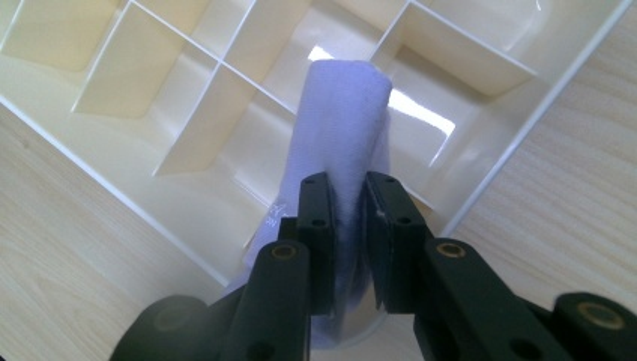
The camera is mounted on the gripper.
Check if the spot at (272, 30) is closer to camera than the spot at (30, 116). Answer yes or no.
no
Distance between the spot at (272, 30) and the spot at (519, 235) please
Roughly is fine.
about 17cm
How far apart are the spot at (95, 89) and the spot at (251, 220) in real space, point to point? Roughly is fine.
about 11cm
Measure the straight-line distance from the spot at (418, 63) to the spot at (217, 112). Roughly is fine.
about 11cm
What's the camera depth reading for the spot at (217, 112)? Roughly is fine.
about 17cm
